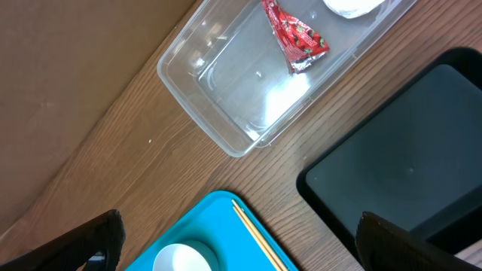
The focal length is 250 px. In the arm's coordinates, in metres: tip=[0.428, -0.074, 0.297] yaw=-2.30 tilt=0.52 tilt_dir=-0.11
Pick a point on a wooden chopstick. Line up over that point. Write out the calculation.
Wooden chopstick: pixel (257, 235)
Spot straight below the gripper: (301, 153)
Offset right in the image ≈ -0.072 m
Offset up in the image ≈ -0.140 m
Image right, in the arm's axes = (cos(yaw), sin(yaw)) = (cos(-2.30), sin(-2.30)) = (-0.666, -0.746)
Image up, in the arm's axes = (-sin(yaw), cos(yaw)) = (0.746, -0.666)
Move = offset right * image right + offset up * image up = -0.072 * (-0.666, -0.746) + (-0.140) * (0.746, -0.666) = (-0.056, 0.147) m
Target = tip + move = (0.428, -0.074) + (-0.056, 0.147) = (0.372, 0.073) m
Length of the move = sqrt((-0.056)^2 + 0.147^2) = 0.157 m
Lined up before the move (within 0.02 m)? 0.157 >= 0.02, so no
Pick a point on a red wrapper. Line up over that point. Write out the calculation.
Red wrapper: pixel (303, 45)
Spot straight below the gripper: (301, 153)
Offset right in the image ≈ 0.005 m
Offset up in the image ≈ 0.165 m
Image right, in the arm's axes = (cos(yaw), sin(yaw)) = (cos(-2.30), sin(-2.30)) = (-0.666, -0.746)
Image up, in the arm's axes = (-sin(yaw), cos(yaw)) = (0.746, -0.666)
Move = offset right * image right + offset up * image up = 0.005 * (-0.666, -0.746) + 0.165 * (0.746, -0.666) = (0.120, -0.114) m
Target = tip + move = (0.428, -0.074) + (0.120, -0.114) = (0.548, -0.188) m
Length of the move = sqrt(0.120^2 + (-0.114)^2) = 0.166 m
Lined up before the move (within 0.02 m)? 0.166 >= 0.02, so no
